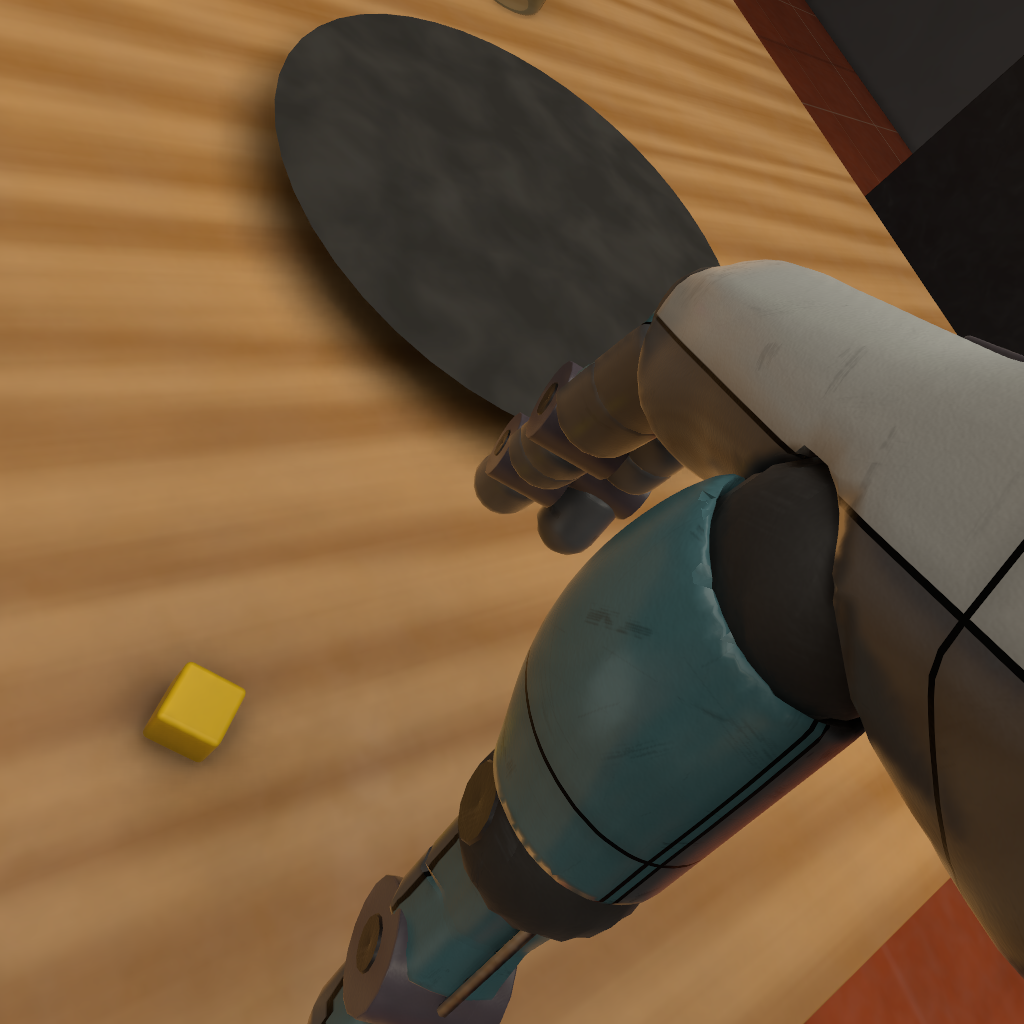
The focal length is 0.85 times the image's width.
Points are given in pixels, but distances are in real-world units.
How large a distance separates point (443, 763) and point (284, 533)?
112 millimetres

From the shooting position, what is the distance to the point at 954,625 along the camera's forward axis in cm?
7.5

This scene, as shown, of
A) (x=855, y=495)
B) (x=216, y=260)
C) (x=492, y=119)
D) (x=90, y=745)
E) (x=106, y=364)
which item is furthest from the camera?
(x=492, y=119)

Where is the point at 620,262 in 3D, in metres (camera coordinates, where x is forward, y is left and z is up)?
(0.539, -0.067, 0.154)

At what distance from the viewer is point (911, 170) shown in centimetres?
120.5

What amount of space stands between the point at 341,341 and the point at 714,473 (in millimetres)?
321

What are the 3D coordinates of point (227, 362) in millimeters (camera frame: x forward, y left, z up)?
(379, 123, 65)

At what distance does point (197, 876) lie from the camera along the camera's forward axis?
0.910ft

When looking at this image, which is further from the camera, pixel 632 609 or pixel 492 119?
pixel 492 119

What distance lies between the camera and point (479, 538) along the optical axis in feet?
1.343

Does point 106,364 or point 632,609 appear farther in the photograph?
point 106,364

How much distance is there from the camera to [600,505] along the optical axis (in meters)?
0.253

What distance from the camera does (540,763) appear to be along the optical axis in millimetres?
113

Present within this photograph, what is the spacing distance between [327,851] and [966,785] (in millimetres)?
268

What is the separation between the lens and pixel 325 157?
434 millimetres

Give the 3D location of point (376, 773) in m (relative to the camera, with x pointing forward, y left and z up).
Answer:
(0.326, 0.051, -0.097)

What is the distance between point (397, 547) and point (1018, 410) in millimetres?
317

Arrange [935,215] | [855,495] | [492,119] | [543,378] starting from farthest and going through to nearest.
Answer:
[935,215], [492,119], [543,378], [855,495]

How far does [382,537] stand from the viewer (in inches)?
14.94

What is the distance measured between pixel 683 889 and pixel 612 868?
11.59 inches

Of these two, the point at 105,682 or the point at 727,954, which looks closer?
the point at 105,682

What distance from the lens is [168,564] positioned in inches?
12.65

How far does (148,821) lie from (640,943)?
0.198 metres
